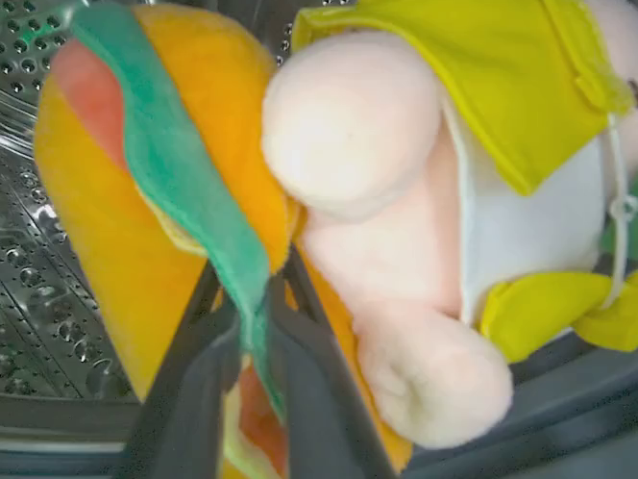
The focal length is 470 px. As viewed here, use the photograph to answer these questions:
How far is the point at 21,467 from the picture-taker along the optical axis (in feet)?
0.499

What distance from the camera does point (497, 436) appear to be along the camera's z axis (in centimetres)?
15.6

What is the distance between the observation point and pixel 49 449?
0.159 meters

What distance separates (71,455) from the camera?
16.1 centimetres
